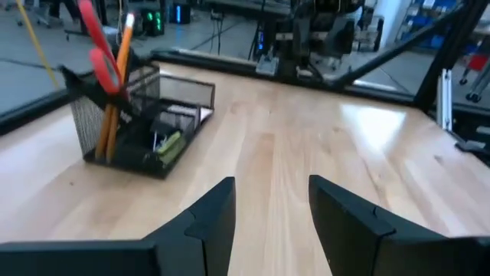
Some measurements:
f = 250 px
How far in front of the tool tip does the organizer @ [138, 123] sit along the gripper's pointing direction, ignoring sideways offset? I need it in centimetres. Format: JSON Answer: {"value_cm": 20.7}
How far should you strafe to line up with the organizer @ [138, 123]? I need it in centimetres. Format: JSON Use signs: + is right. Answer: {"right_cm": -14.9}
